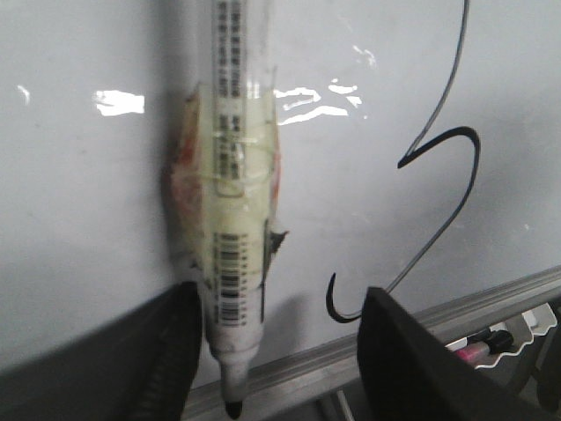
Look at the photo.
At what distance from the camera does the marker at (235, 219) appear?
9.7 cm
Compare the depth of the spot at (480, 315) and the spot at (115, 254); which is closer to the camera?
the spot at (115, 254)
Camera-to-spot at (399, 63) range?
13.7 cm
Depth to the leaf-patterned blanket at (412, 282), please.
I don't see a leaf-patterned blanket.
